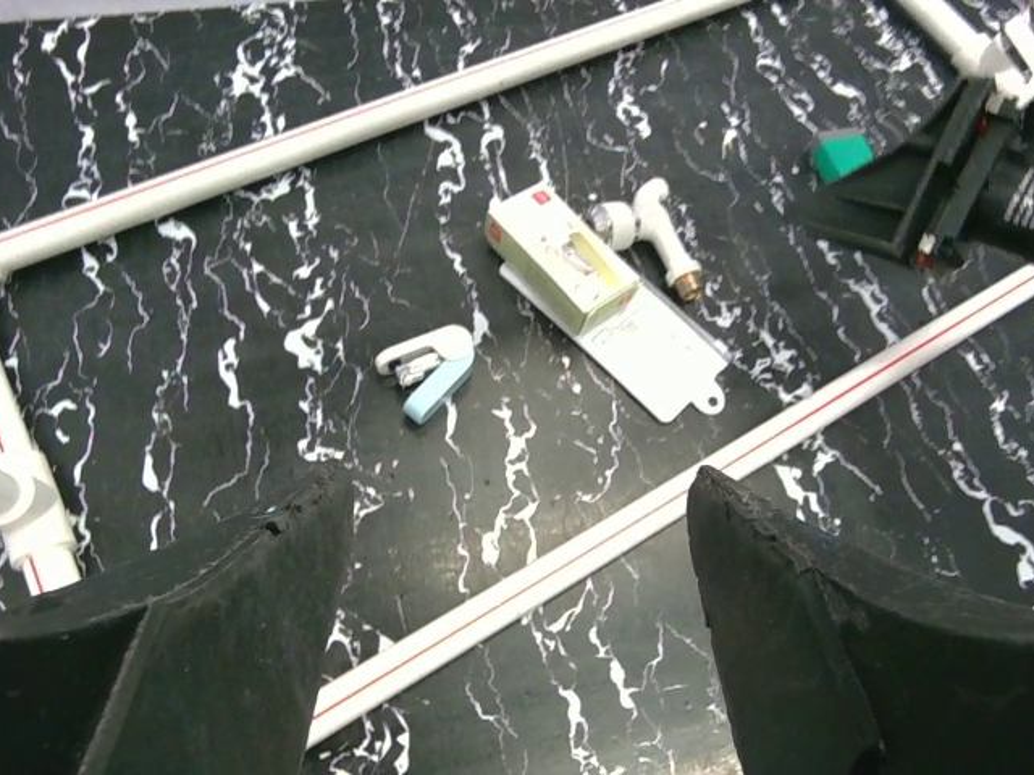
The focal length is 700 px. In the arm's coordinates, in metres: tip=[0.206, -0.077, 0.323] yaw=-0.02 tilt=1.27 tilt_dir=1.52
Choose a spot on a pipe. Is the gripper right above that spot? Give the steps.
Pipe: pixel (419, 654)
Spot straight below the gripper: (462, 607)
Gap right in the picture ≈ -0.023 m
Gap up in the picture ≈ -0.027 m
Picture right, in the arm's axes = (cos(yaw), sin(yaw)) = (cos(-0.02), sin(-0.02)) = (1.000, -0.020)
Picture up, in the arm's axes = (-sin(yaw), cos(yaw)) = (0.020, 1.000)
Move = gap right × picture right + gap up × picture up = -0.023 × (1.000, -0.020) + (-0.027) × (0.020, 1.000) = (-0.024, -0.027) m
Goal = tip + move = (0.206, -0.077) + (-0.024, -0.027) = (0.182, -0.104) m
Distance to move = √((-0.024)² + (-0.027)²) = 0.036 m
Lined up (within 0.02 m)? 0.036 ≥ 0.02, so no
